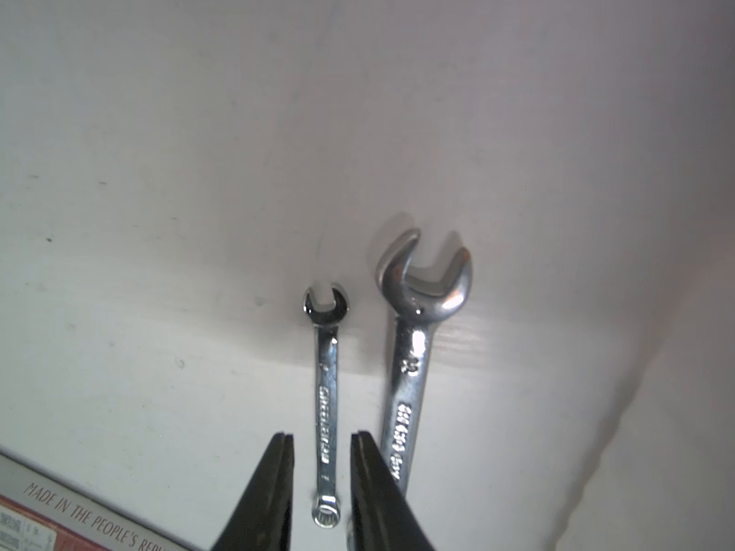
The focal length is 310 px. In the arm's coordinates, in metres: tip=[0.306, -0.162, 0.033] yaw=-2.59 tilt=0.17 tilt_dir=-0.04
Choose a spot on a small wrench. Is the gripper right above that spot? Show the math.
Small wrench: at (327, 395)
Spot straight below the gripper: (333, 391)
Offset right in the image ≈ -0.002 m
Offset up in the image ≈ -0.002 m
Image right, in the arm's axes = (cos(yaw), sin(yaw)) = (cos(-2.59), sin(-2.59)) = (-0.852, -0.524)
Image up, in the arm's axes = (-sin(yaw), cos(yaw)) = (0.524, -0.852)
Move = offset right × image right + offset up × image up = -0.002 × (-0.852, -0.524) + (-0.002) × (0.524, -0.852) = (0.001, 0.003) m
New position = tip + move = (0.306, -0.162) + (0.001, 0.003) = (0.307, -0.159) m
Length of the move = √(0.001² + 0.003²) = 0.003 m
Lined up (within 0.02 m)? 0.003 < 0.02, so yes
